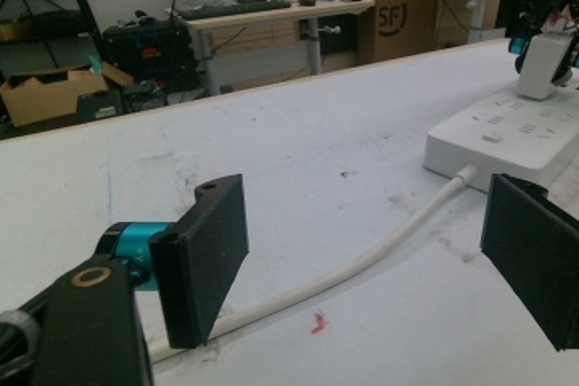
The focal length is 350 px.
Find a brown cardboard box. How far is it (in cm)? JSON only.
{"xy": [398, 26], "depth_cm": 248.7}
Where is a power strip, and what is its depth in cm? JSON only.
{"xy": [518, 135], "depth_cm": 26.0}
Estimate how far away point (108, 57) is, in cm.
232.0
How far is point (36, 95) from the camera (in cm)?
183.4
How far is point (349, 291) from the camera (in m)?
0.187
